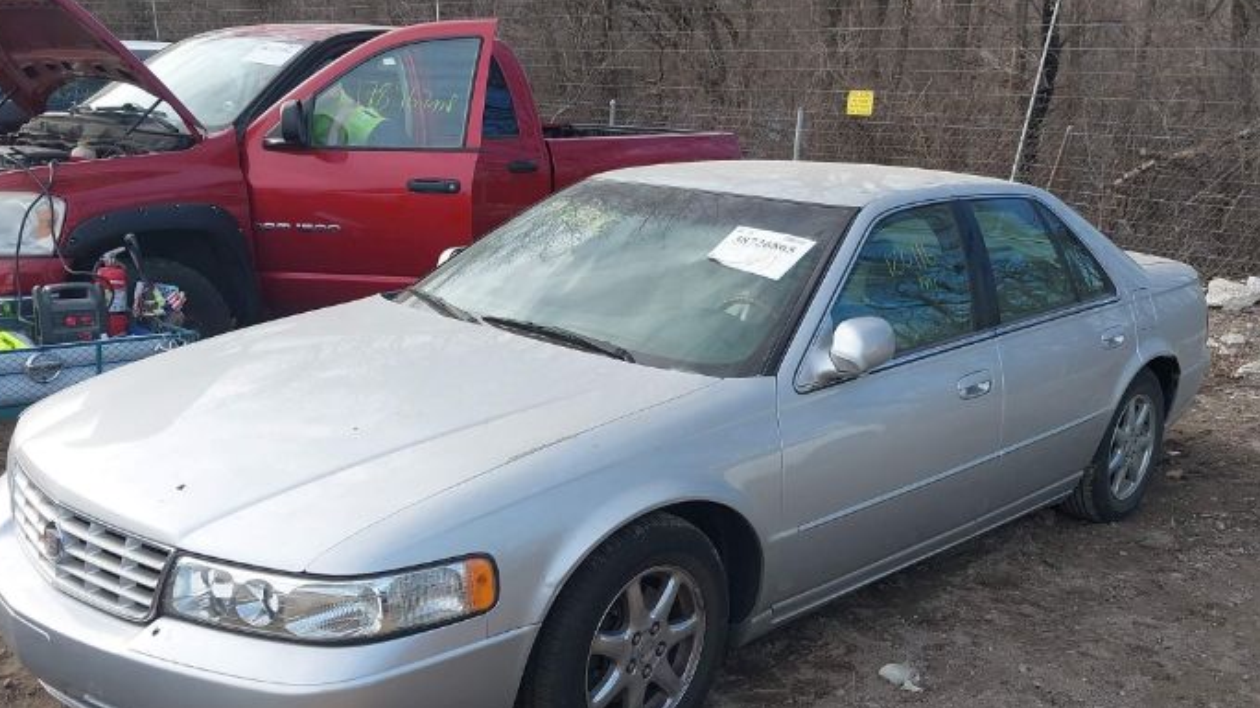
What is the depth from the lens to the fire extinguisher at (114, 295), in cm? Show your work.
Edge pixels: (106, 253), (124, 335)
True size across the line of sight ≈ 36.8 cm
Size in pixels = √((124 − 106)² + (335 − 253)²) = 84 px
Focal length ≈ 1260 px
Depth = focal length × true size ÷ size in pixels = 1260 × 36.8 ÷ 84 = 552.0 cm
